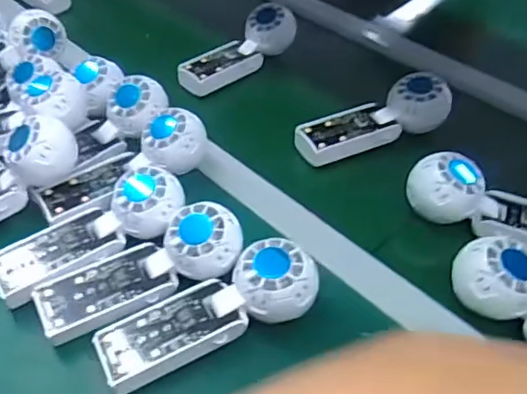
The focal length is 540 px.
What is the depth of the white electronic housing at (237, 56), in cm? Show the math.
Edges: (188, 91), (293, 13)
Real span ≈ 16.3 cm
Span in the image = √((293 - 188)² + (91 - 13)²) = 131 px
Depth = focal length × real span / span in the image = 540 × 16.3 / 131 = 67.2 cm
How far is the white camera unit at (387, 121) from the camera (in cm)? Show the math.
Edges: (301, 157), (449, 88)
Real span ≈ 17.3 cm
Span in the image = √((449 - 301)² + (157 - 88)²) = 163 px
Depth = focal length × real span / span in the image = 540 × 17.3 / 163 = 57.3 cm
